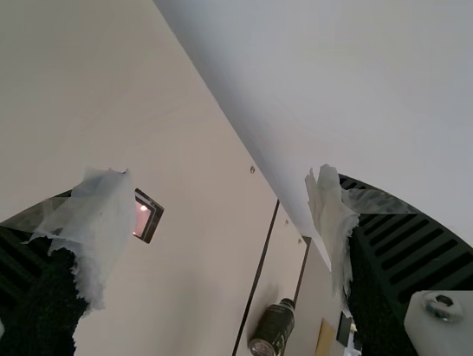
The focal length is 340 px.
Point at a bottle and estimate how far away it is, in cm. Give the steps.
Pixel: (271, 331)
Endpoints: (258, 321), (289, 337)
Span in the image = sqrt((289 - 258)^2 + (337 - 321)^2) = 35 px
Physical span ≈ 7.9 cm
Distance = focal length * physical span / span in the image = 340 * 7.9 / 35 = 76.7 cm
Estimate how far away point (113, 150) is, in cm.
38.4
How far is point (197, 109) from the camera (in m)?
0.517
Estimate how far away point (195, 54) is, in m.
0.532
